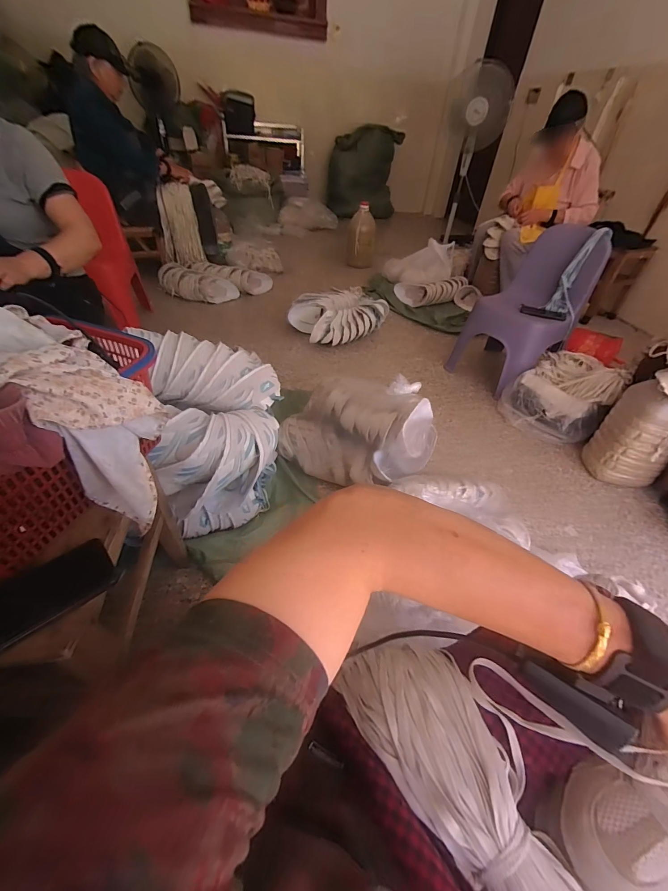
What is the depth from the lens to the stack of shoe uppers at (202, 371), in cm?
77.4
